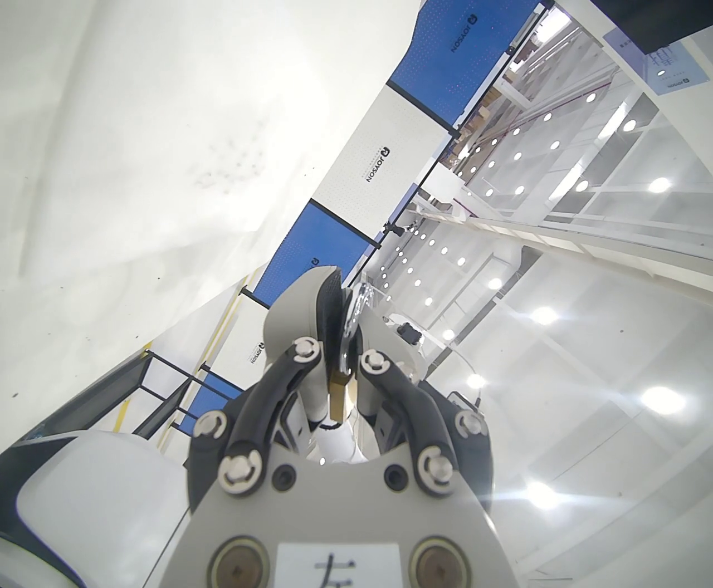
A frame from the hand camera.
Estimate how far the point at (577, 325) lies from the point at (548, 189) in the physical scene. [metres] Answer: 4.39 metres
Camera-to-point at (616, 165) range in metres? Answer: 6.98 metres
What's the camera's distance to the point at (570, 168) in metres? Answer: 7.76 metres
